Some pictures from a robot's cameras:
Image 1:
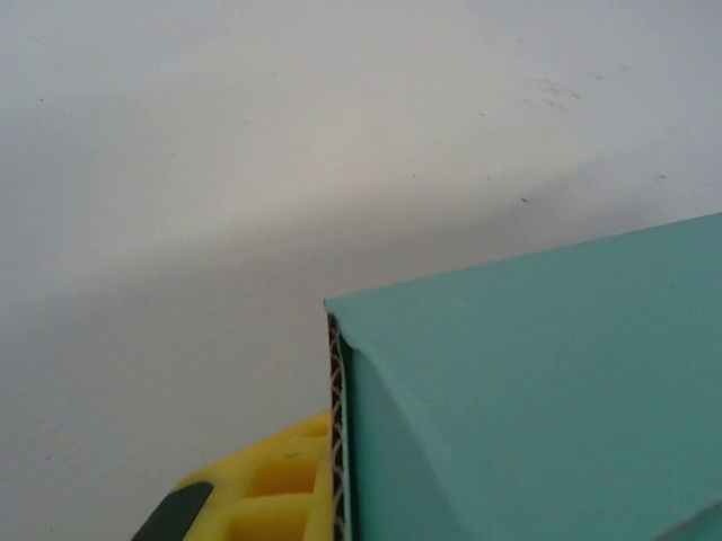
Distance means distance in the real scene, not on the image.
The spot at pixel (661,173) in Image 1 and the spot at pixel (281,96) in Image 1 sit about 214 mm from each other.
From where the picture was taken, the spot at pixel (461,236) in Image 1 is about 187 mm away.
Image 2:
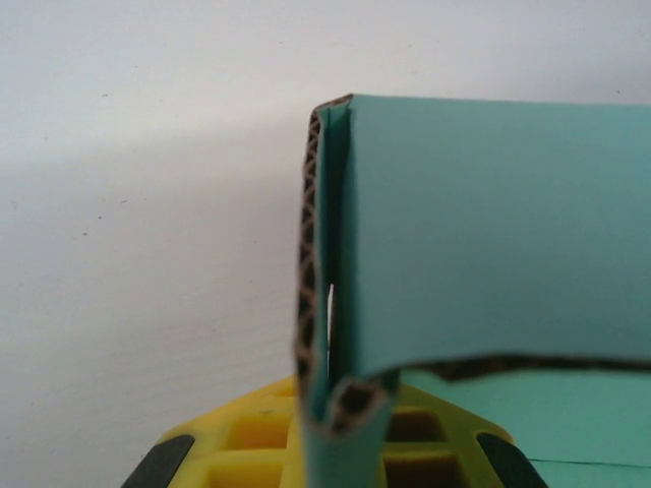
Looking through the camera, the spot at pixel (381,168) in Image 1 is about 194 mm away.
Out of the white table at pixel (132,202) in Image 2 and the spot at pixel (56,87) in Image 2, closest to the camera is the white table at pixel (132,202) in Image 2.
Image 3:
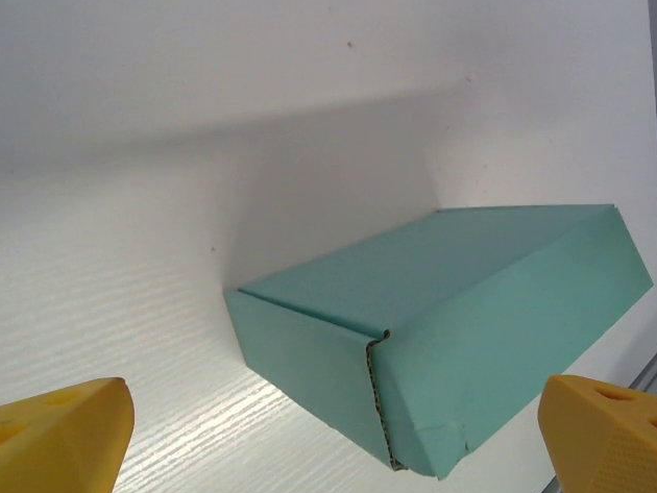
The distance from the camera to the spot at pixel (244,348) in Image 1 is 140 mm.
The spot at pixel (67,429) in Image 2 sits 120 mm from the camera.
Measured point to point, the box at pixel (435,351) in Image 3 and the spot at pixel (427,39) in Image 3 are 216 mm apart.
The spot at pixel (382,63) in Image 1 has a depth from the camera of 231 mm.
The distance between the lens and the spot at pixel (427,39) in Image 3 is 255 mm.
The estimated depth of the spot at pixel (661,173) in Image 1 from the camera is 249 mm.
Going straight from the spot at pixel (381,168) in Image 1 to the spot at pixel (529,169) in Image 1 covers 80 mm.
